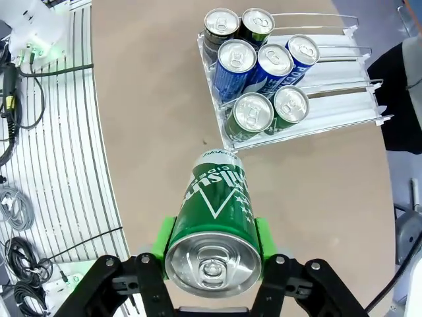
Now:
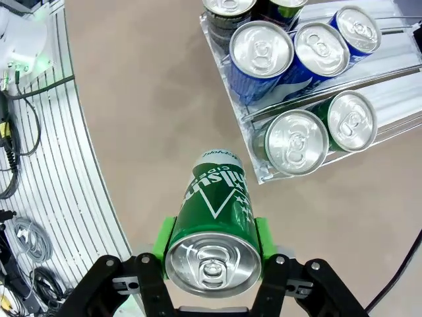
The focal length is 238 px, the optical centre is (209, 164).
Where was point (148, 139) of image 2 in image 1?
[146, 118]
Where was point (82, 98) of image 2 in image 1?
[97, 80]
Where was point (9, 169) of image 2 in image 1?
[6, 139]
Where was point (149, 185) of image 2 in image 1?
[141, 153]
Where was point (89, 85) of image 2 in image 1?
[104, 72]
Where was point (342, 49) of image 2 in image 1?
[289, 61]
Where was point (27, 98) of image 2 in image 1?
[37, 78]
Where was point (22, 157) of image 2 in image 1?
[21, 129]
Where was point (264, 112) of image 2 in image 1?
hidden
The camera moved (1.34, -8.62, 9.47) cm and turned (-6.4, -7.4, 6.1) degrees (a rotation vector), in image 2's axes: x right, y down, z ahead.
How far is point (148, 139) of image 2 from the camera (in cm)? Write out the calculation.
In image 1: (146, 118)
Lens distortion: small
With the camera's turn undone = (146, 118) rotated by (6.4, 7.4, -6.1) degrees = (171, 97)
Disparity in y = 97 − 139 = -42 px
Pixels from centre = 97 − 164 = -67 px
Depth = (focal length × move down − pixels from centre × move ahead) / disparity = (238 × (-8.62) − (-67) × 9.47) / (-42) = (-2051.56 − (-634.49)) / (-42) = -1417.07 / (-42) = 33.7 cm
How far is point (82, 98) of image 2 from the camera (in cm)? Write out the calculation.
In image 1: (97, 80)
Lens distortion: too large to triangulate
Estimated depth ≈ 33.2 cm
